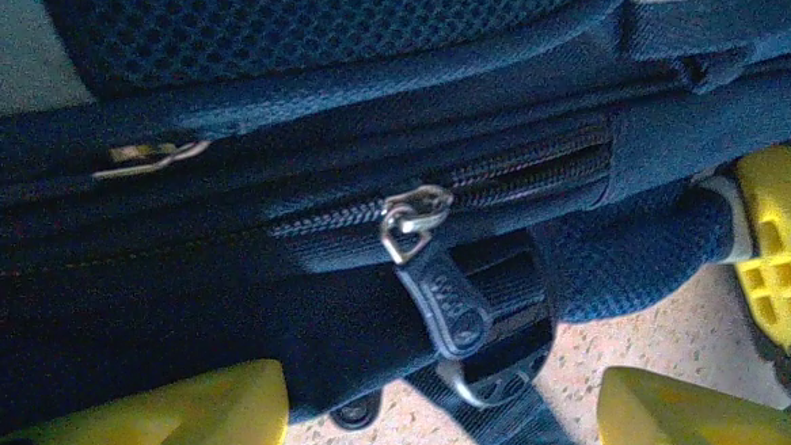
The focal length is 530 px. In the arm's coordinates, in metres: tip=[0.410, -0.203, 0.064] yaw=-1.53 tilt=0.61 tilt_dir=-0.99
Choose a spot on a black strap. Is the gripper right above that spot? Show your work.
Black strap: at (523, 438)
Where the gripper would land: (413, 367)
Offset right in the image: about 0.062 m
Offset up in the image: about -0.060 m
Image right, in the arm's axes = (cos(yaw), sin(yaw)) = (cos(-1.53), sin(-1.53)) = (0.041, -0.999)
Image up, in the arm's axes = (-sin(yaw), cos(yaw)) = (0.999, 0.041)
Move = offset right * image right + offset up * image up = 0.062 * (0.041, -0.999) + (-0.060) * (0.999, 0.041) = (-0.057, -0.064) m
Target = tip + move = (0.410, -0.203) + (-0.057, -0.064) = (0.353, -0.267) m
Length of the move = sqrt((-0.057)^2 + (-0.064)^2) = 0.086 m
Lined up (within 0.02 m)? 0.086 >= 0.02, so no
